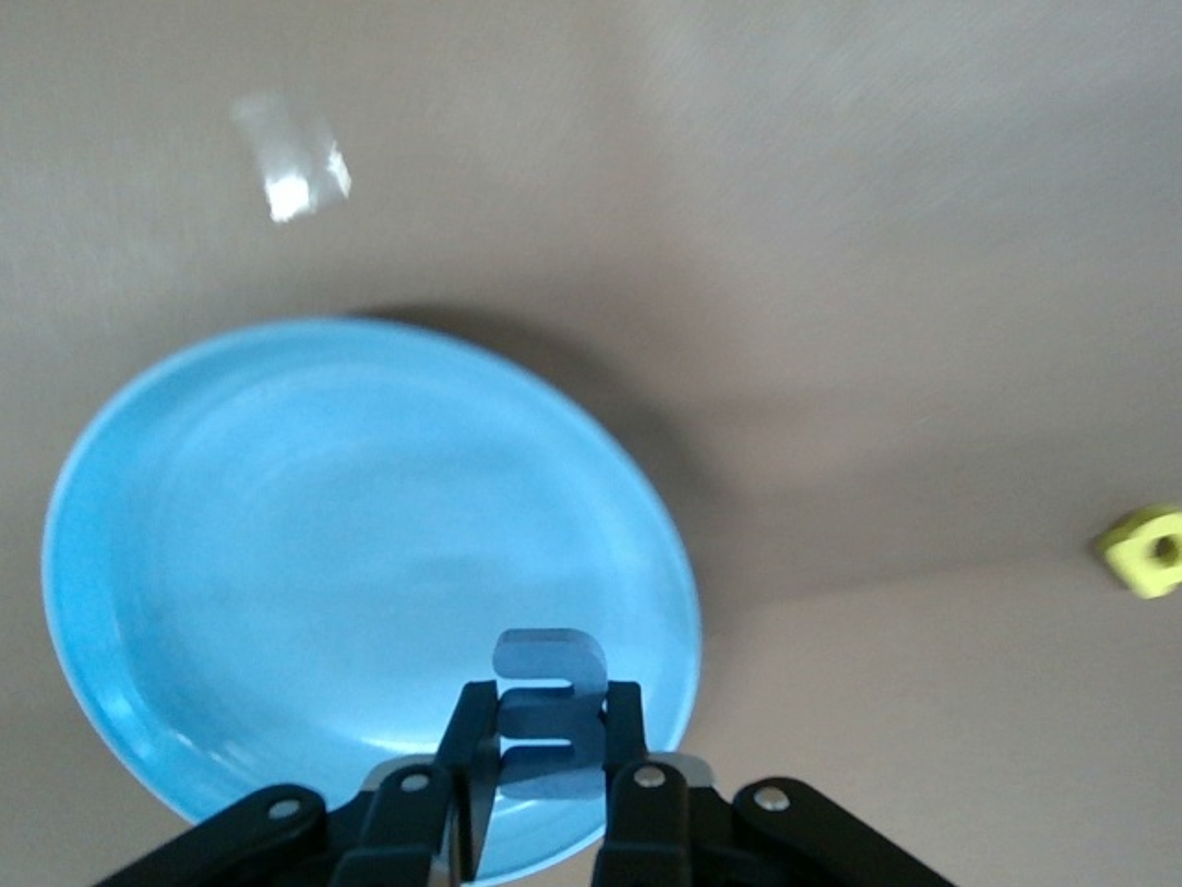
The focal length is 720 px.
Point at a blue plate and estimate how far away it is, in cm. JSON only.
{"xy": [305, 522], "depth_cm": 22.3}
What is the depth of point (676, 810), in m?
0.109
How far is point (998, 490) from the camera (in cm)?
21.6
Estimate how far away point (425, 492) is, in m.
0.218
